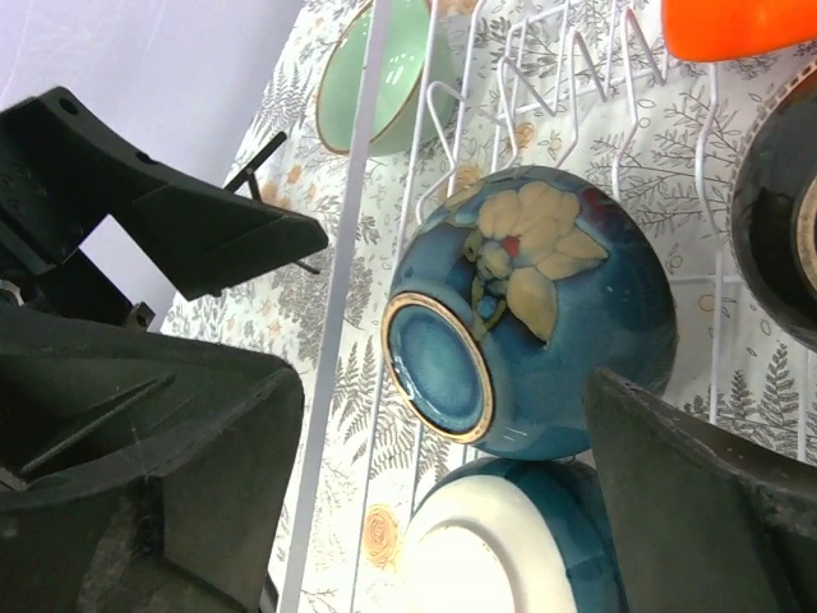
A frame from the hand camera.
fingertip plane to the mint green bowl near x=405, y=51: 333mm
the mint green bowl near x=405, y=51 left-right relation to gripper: Left
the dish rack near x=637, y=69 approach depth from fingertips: 219mm
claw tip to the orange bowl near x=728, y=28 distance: 153mm
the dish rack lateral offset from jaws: 108mm right
